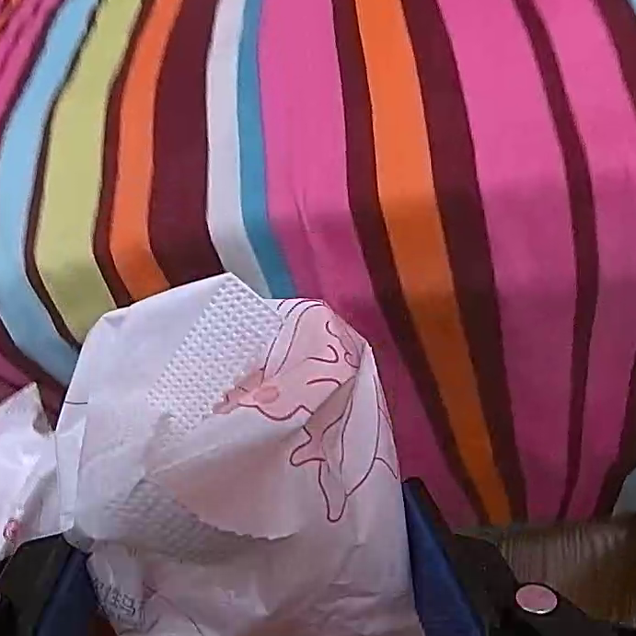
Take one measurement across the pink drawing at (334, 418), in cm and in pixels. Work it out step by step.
Actual size ≈ 3.2 cm
Endpoints: (267, 354), (390, 473)
Size in the image = √((390 - 267)² + (473 - 354)²) = 171 px
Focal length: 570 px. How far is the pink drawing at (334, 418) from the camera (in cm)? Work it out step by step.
Depth = focal length · actual size / size in the image = 570 · 3.2 / 171 = 10.7 cm
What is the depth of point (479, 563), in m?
0.08
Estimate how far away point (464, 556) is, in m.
0.09
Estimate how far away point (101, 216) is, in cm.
19.7
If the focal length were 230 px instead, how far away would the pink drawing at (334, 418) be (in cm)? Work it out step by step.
Depth = focal length · actual size / size in the image = 230 · 3.2 / 171 = 4.3 cm
